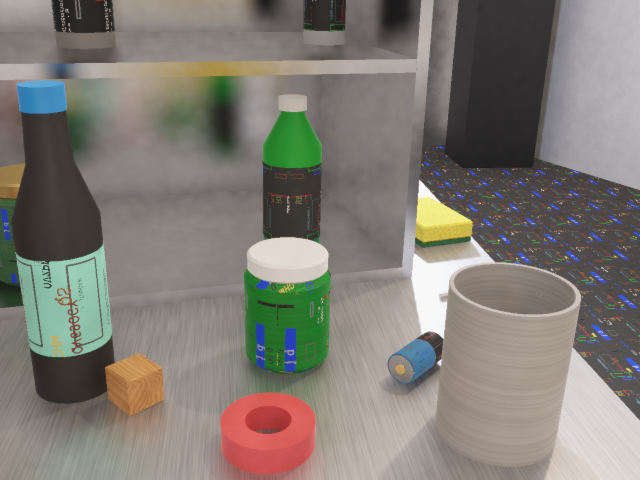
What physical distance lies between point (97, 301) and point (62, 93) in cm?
14.9

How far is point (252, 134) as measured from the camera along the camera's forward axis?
96.2 cm

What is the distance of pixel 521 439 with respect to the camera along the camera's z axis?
17.88 inches

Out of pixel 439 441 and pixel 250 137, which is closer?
pixel 439 441

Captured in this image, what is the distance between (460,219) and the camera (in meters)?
0.848

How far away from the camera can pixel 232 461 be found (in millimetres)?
456

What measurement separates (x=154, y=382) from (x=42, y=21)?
0.537 meters

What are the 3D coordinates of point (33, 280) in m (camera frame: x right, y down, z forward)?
(-0.200, 0.028, 0.482)

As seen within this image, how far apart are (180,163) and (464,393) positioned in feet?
1.978

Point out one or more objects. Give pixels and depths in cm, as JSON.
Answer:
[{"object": "jar", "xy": [287, 304], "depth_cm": 53.3}, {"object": "bottle", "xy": [60, 255], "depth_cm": 47.5}]

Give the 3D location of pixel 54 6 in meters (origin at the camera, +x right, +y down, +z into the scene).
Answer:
(-0.258, -0.227, 0.673)

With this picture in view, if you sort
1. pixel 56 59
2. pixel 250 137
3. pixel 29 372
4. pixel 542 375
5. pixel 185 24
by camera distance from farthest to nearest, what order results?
pixel 250 137 → pixel 185 24 → pixel 56 59 → pixel 29 372 → pixel 542 375

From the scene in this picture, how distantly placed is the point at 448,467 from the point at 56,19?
0.547m

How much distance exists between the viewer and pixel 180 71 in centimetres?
60.3

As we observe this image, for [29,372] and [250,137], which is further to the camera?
[250,137]

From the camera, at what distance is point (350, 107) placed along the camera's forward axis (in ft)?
2.805

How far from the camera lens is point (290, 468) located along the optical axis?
1.487 feet

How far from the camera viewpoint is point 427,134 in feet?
13.828
